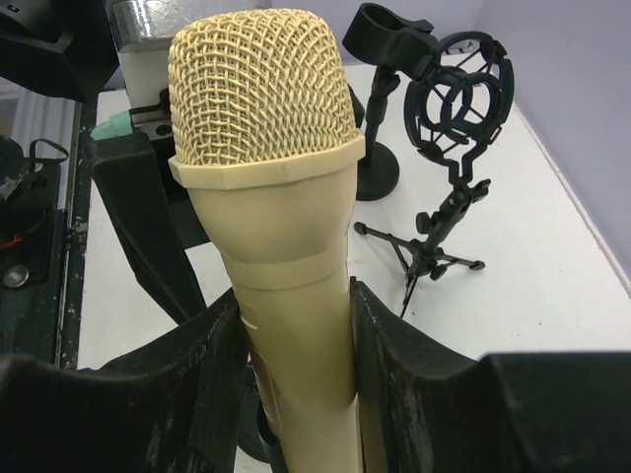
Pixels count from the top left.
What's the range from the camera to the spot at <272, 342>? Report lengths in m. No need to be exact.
0.12 meters
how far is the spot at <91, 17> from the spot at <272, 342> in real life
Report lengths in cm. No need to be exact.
19 centimeters
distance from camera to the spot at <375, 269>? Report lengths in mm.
519 millimeters
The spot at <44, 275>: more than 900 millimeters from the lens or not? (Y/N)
N
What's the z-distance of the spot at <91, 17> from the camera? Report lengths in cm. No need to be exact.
19 centimeters
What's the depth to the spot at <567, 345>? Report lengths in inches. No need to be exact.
19 inches
